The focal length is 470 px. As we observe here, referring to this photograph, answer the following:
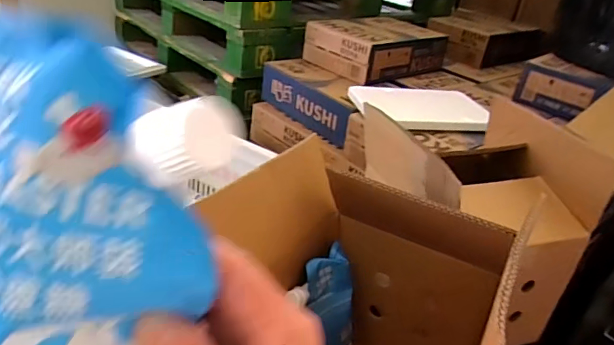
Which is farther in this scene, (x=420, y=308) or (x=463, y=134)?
(x=463, y=134)

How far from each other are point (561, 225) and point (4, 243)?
70.9 cm

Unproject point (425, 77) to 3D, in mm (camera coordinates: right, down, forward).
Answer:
(364, -292, 1426)

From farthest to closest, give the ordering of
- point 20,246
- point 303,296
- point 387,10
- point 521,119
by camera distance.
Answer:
point 387,10, point 521,119, point 303,296, point 20,246

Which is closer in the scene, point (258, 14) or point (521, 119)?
point (521, 119)

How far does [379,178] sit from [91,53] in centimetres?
61.2

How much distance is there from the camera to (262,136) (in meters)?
1.401

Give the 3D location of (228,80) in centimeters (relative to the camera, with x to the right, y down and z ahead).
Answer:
(-24.5, -29.0, 145.5)

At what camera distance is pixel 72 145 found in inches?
6.62

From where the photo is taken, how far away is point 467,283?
56.9 centimetres

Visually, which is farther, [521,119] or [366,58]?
[366,58]

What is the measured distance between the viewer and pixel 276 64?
137.0 centimetres

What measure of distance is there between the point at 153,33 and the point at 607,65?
1.532 metres

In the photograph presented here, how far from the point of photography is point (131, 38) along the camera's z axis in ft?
6.379

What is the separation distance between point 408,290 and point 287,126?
2.510ft

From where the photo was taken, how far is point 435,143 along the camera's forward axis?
3.348 ft

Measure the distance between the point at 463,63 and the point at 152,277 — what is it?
162.7cm

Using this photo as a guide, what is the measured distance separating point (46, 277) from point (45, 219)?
0.022 meters

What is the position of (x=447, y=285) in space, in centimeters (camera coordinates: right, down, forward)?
(17.9, 14.4, 59.2)

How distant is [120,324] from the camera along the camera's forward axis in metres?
0.196

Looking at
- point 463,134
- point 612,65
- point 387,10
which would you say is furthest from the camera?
point 387,10

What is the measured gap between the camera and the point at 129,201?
0.178m

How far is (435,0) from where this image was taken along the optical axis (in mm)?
1930
